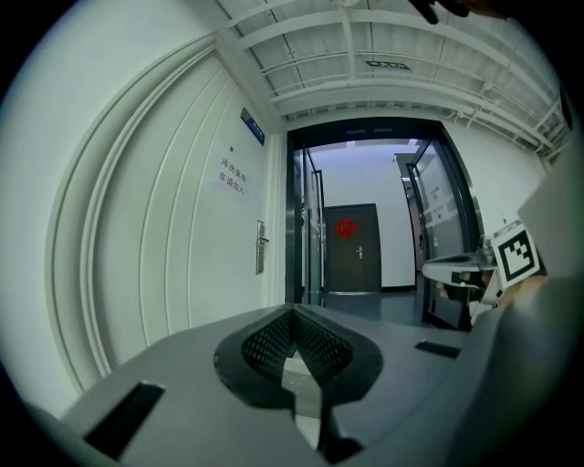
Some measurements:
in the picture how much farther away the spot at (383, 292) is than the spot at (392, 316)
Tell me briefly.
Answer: Looks like 4.2 feet.
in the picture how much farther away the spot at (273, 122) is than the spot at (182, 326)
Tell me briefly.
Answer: Looks like 2.6 feet.
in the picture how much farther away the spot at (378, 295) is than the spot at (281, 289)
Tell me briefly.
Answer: Looks like 6.1 feet.
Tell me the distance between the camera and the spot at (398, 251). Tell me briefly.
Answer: Estimated at 10.0 feet.
